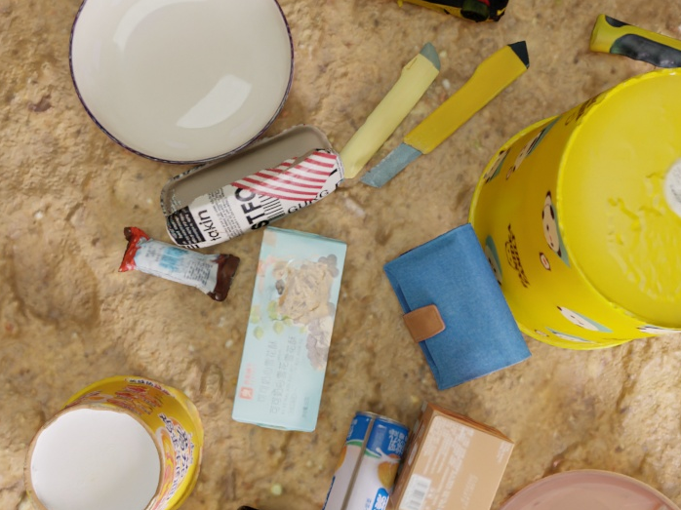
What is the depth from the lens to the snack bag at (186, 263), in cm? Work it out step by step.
Edge pixels: (125, 248), (232, 279)
Physical span across the line of sight ≈ 10.0 cm
Span in pixels = sqrt((232 - 125)^2 + (279 - 248)^2) = 111 px
Focal length ≈ 900 px
Depth = focal length * physical span / span in pixels = 900 * 10.0 / 111 = 81.1 cm
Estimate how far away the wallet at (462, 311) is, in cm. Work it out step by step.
Edge pixels: (426, 242), (487, 375)
Physical span across the line of sight ≈ 13.2 cm
Span in pixels = sqrt((487 - 426)^2 + (375 - 242)^2) = 146 px
Depth = focal length * physical span / span in pixels = 900 * 13.2 / 146 = 81.4 cm
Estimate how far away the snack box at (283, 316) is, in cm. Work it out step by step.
Edge pixels: (306, 232), (272, 429)
Physical span across the line of sight ≈ 17.9 cm
Span in pixels = sqrt((306 - 272)^2 + (429 - 232)^2) = 200 px
Depth = focal length * physical span / span in pixels = 900 * 17.9 / 200 = 80.5 cm
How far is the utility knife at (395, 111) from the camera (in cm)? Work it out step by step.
Edge pixels: (436, 50), (343, 172)
Physical span across the line of sight ≈ 14.2 cm
Span in pixels = sqrt((436 - 343)^2 + (172 - 50)^2) = 153 px
Depth = focal length * physical span / span in pixels = 900 * 14.2 / 153 = 83.5 cm
